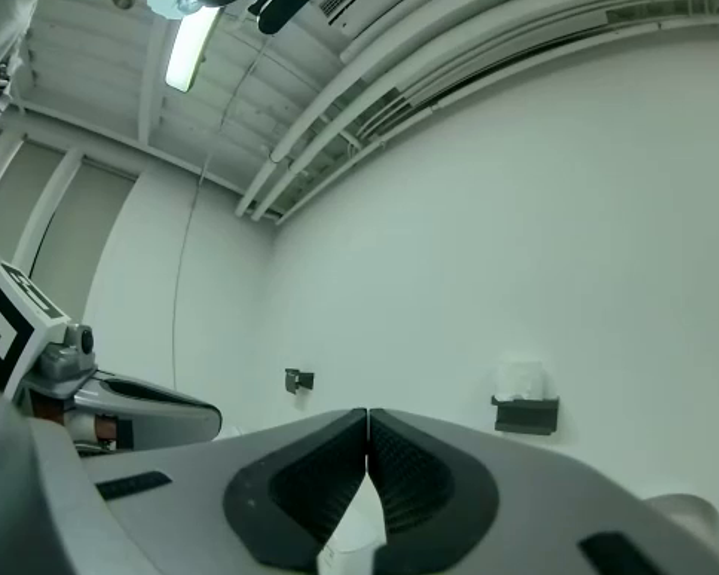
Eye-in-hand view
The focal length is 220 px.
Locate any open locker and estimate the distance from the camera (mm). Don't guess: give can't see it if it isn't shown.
can't see it
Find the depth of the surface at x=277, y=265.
~2176 millimetres
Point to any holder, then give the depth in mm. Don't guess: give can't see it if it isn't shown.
x=525, y=413, 450 millimetres
